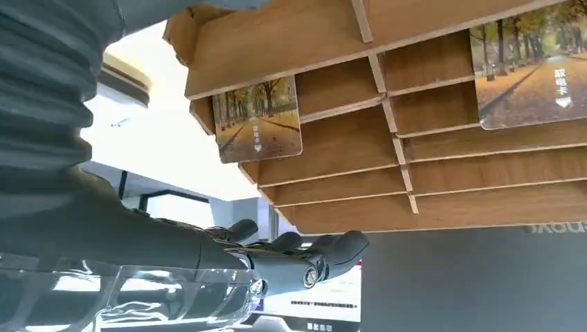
> Looking at this photo, what's the depth of pixel <387, 173>, in inches?
approx. 7.5 inches
> Looking at this photo, what's the depth of pixel <286, 311>, in inches?
approx. 258.6 inches
> Looking at this photo, what's the depth of pixel <210, 141>, in inches?
approx. 15.9 inches
